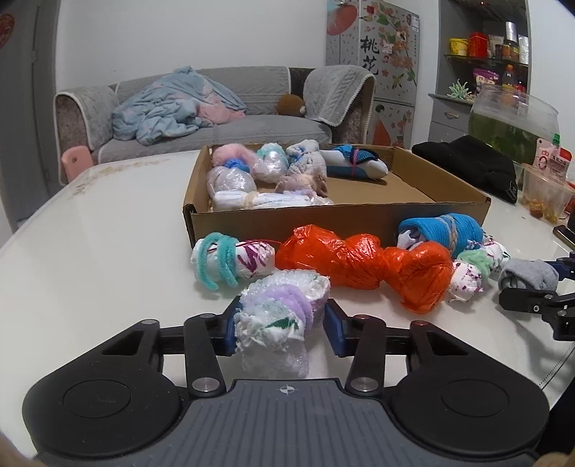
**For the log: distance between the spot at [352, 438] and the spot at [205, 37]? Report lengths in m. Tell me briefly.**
Somewhere around 2.02 m.

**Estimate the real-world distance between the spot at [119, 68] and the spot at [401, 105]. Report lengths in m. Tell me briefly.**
The distance is about 1.93 m.

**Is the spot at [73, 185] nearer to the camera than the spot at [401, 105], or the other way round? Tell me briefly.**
The spot at [73, 185] is nearer.

